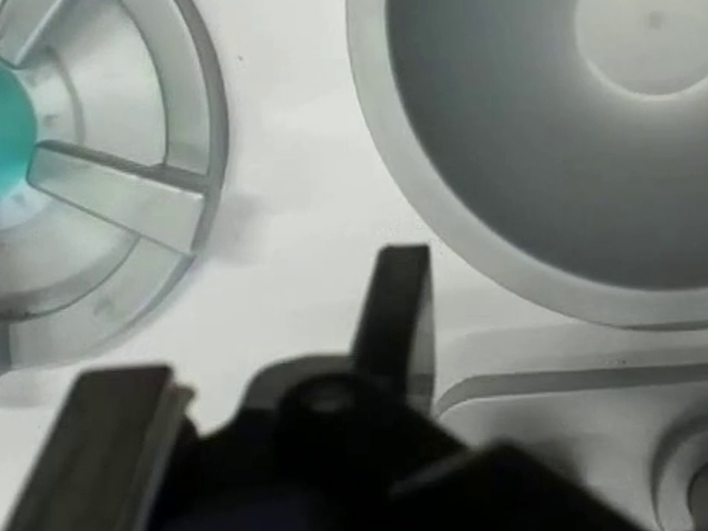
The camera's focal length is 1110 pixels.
### I need to know if the grey burner at (192, 79) is closer than 700 mm to the camera.
Yes.

### How far is the point at (557, 128) from me, looking through this camera?
The camera is 299 mm from the point at (557, 128).

### Can you see a round grey sink basin?
Yes.

### Which has more distance from the camera: the point at (121, 456) or the point at (154, 358)?
It would be the point at (154, 358).

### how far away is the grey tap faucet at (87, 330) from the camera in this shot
There isn't a grey tap faucet in this view.

